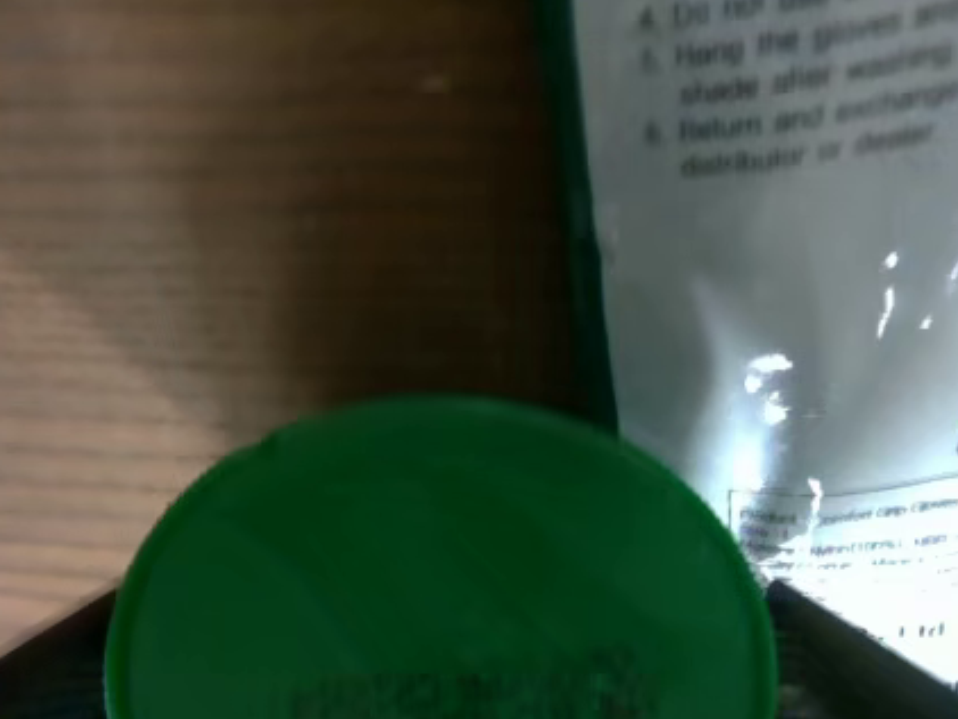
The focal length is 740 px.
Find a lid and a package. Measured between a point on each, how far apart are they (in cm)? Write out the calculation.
Lid: pixel (434, 586), depth ≈ 7.2 cm
Package: pixel (838, 107), depth ≈ 7.0 cm
Difference in the image plane ≈ 6.1 cm
Depth difference = 7.2 − 7.0 = 0.2 cm
Total distance = √(difference in the image plane² + depth difference²) = √(6.1² + 0.2²) = 6.1 cm
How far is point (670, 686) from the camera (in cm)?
6.8
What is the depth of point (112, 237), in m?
0.096
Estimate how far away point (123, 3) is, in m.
0.080
